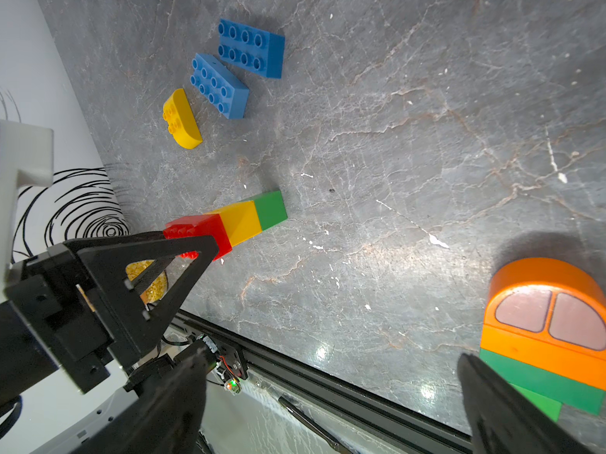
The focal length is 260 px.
1. For a two-finger grasp, how wide is the blue brick @ (218, 84)? I need it in mm.
A gripper closing on the blue brick @ (218, 84) needs an opening of about 35 millimetres.
2. Of the two, the blue brick @ (218, 84) and the orange-topped cone @ (547, 331), which one is farther back?
Of the blue brick @ (218, 84) and the orange-topped cone @ (547, 331), the camera is farther from the blue brick.
